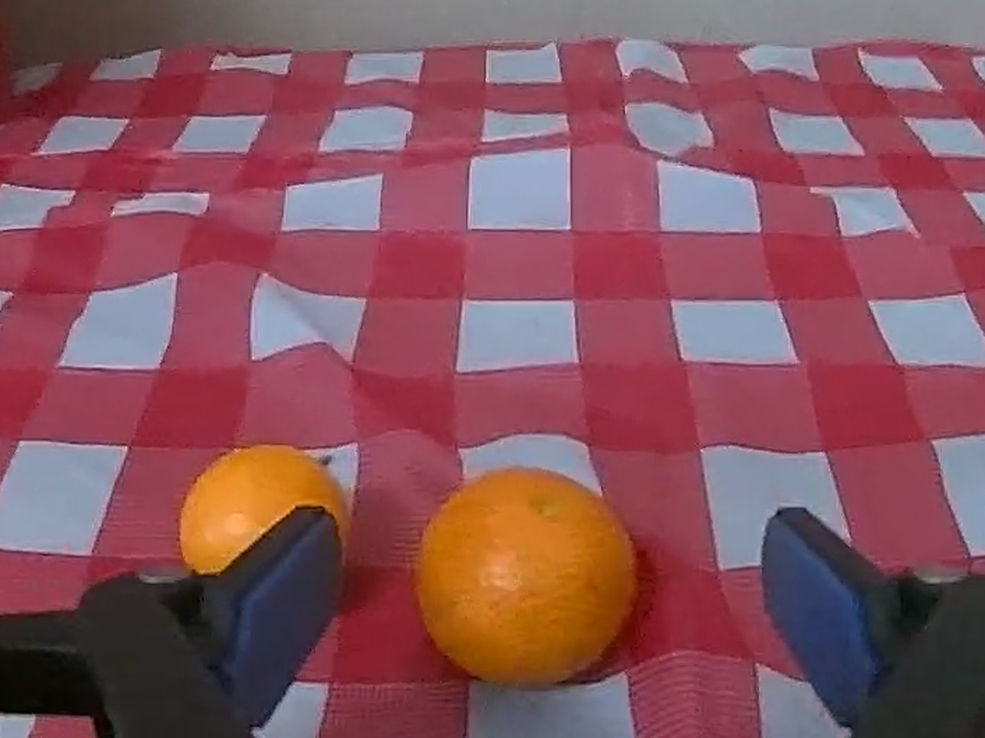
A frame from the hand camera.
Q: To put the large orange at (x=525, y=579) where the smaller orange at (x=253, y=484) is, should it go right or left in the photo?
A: Left.
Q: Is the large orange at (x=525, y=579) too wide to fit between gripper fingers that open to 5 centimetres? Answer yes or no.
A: No.
